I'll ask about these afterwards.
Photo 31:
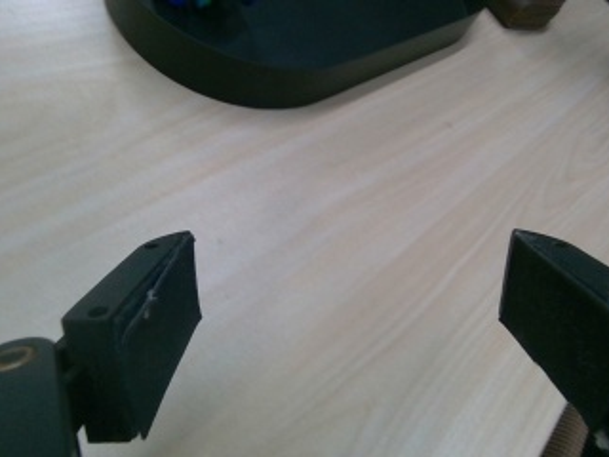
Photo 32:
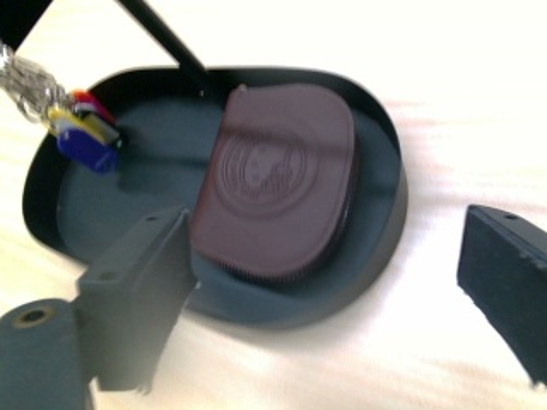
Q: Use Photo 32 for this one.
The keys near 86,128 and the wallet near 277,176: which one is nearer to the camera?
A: wallet
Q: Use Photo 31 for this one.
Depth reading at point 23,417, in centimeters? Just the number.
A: 5.1
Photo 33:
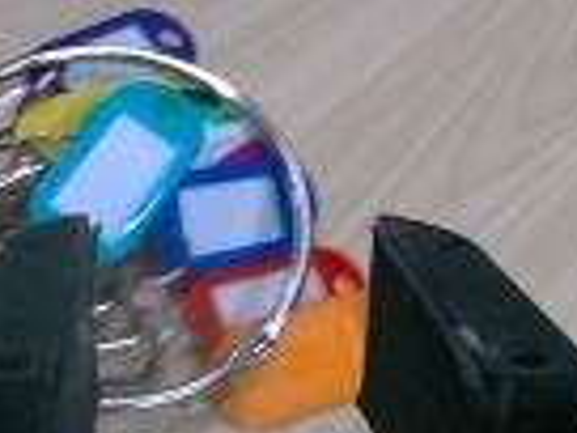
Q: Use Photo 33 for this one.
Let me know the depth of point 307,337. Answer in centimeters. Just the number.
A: 19.6
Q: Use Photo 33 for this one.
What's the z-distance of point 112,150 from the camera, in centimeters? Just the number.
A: 18.3
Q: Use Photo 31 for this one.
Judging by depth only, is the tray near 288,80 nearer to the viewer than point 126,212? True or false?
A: False
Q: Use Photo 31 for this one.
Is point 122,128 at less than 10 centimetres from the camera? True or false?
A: False
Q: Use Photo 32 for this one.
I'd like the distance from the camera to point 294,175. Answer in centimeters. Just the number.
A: 19.6
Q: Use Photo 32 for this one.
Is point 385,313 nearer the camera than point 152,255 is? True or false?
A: False
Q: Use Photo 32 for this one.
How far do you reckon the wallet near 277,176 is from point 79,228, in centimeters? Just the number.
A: 18.7
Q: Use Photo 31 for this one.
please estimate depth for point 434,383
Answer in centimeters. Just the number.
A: 18.2
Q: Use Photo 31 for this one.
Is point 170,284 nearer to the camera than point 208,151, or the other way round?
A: point 170,284
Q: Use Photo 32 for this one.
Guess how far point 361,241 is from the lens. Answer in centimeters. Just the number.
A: 19.3
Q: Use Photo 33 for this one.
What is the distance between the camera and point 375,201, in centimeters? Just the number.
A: 23.5
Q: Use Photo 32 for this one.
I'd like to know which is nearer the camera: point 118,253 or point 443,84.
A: point 118,253
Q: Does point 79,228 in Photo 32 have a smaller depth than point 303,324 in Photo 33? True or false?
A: False
